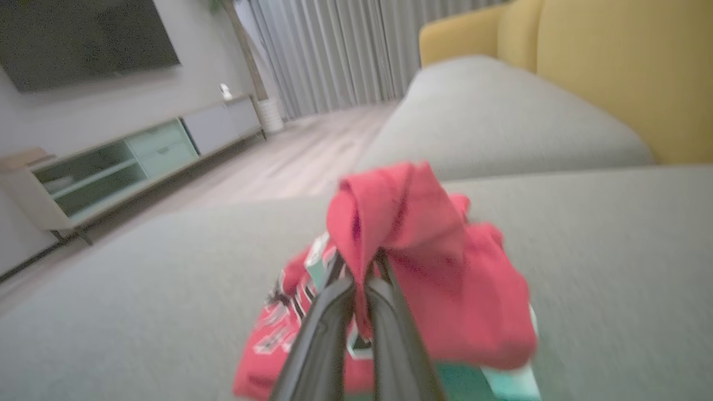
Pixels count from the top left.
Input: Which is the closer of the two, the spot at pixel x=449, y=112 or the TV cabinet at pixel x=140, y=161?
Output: the spot at pixel x=449, y=112
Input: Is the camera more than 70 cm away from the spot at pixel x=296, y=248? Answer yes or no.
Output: no
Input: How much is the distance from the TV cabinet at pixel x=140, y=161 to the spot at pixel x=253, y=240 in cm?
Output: ~202.2 cm
